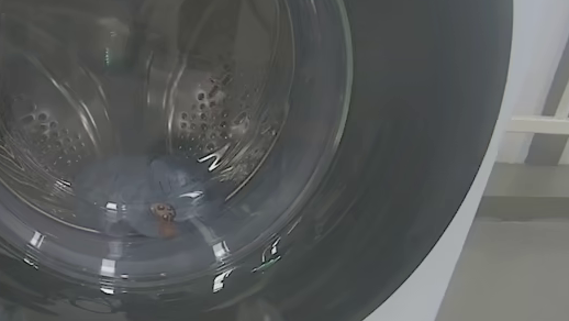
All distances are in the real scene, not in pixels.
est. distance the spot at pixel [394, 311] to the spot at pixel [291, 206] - 6.3 inches
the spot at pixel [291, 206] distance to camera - 16.7 inches
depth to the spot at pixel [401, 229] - 16.3 inches
